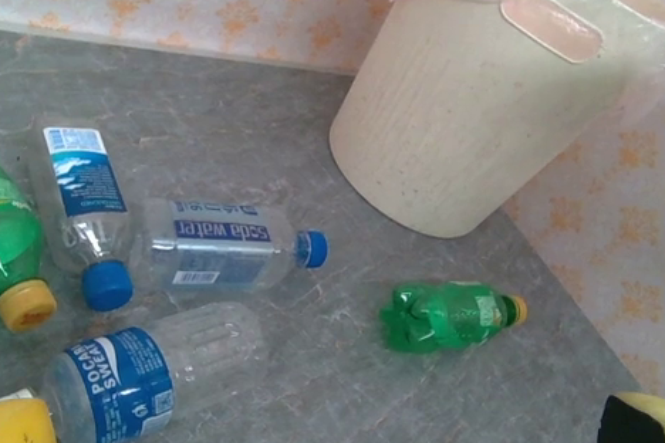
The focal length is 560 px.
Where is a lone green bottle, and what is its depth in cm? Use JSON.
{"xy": [451, 315], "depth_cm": 47.1}
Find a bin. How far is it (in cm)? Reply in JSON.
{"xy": [493, 105], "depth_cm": 50.7}
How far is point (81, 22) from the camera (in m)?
0.615
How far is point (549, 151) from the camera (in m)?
0.556
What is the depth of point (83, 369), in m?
0.297
